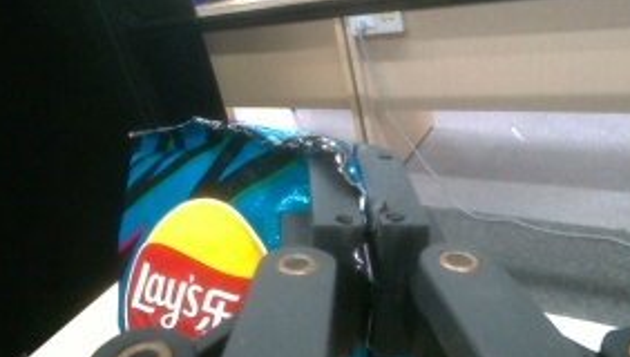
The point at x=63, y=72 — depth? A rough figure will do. approximately 123 centimetres
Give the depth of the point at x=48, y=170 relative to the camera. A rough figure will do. approximately 123 centimetres
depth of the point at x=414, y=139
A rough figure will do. approximately 193 centimetres
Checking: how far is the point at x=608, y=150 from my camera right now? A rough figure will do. approximately 171 centimetres
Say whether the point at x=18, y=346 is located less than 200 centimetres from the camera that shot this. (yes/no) yes
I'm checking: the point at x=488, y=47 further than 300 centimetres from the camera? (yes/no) no
